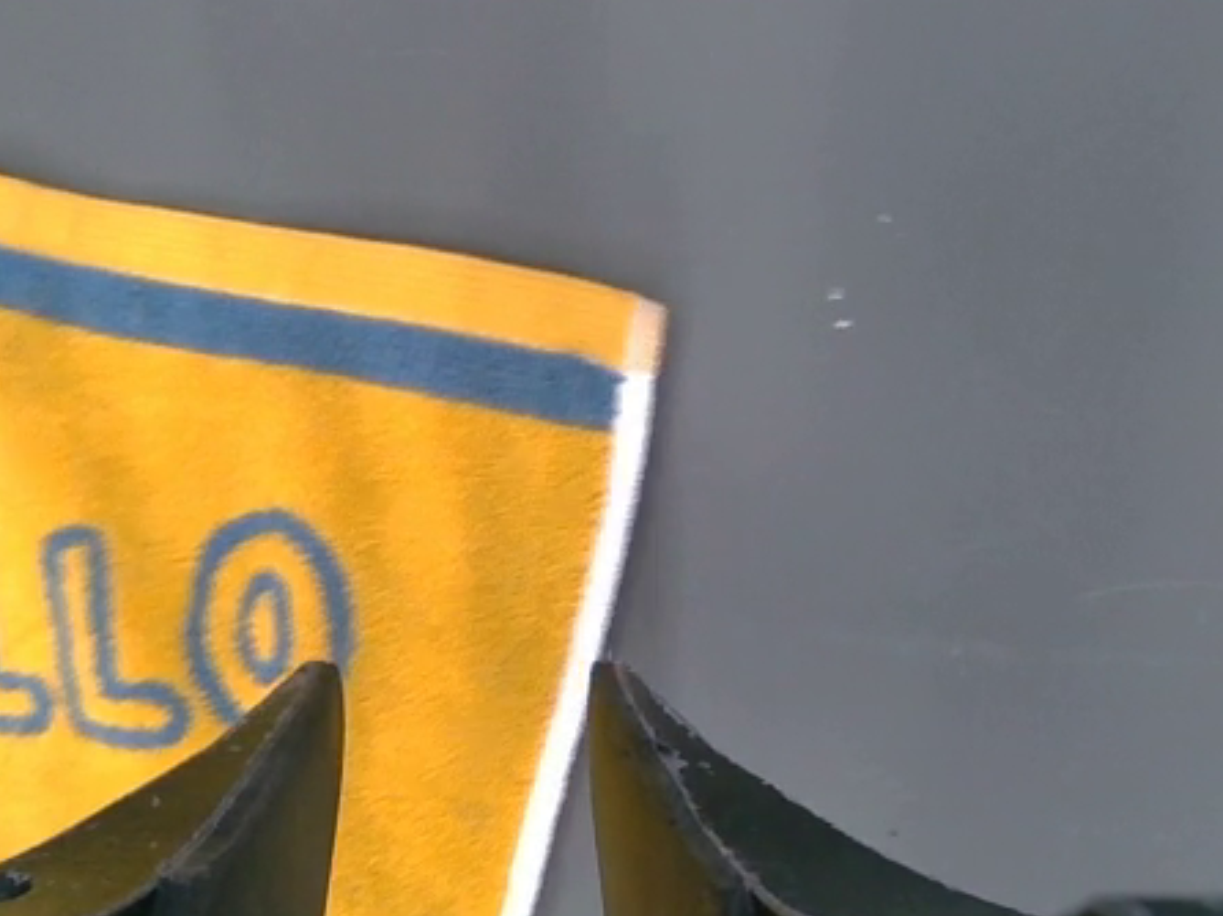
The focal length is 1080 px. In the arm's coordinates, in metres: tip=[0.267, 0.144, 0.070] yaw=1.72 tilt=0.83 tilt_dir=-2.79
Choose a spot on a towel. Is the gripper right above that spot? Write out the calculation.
Towel: at (6, 473)
Spot straight below the gripper: (529, 627)
Gap right in the picture ~ -0.109 m
Gap up in the picture ~ 0.028 m
Picture right, in the arm's axes = (cos(yaw), sin(yaw)) = (cos(1.72), sin(1.72)) = (-0.149, 0.989)
Picture up, in the arm's axes = (-sin(yaw), cos(yaw)) = (-0.989, -0.149)
Move = gap right * picture right + gap up * picture up = -0.109 * (-0.149, 0.989) + 0.028 * (-0.989, -0.149) = (-0.011, -0.112) m
New position = tip + move = (0.267, 0.144) + (-0.011, -0.112) = (0.256, 0.032) m
Distance to move = sqrt((-0.011)**2 + (-0.112)**2) = 0.113 m
Lined up (within 0.02 m)? 0.113 >= 0.02, so no
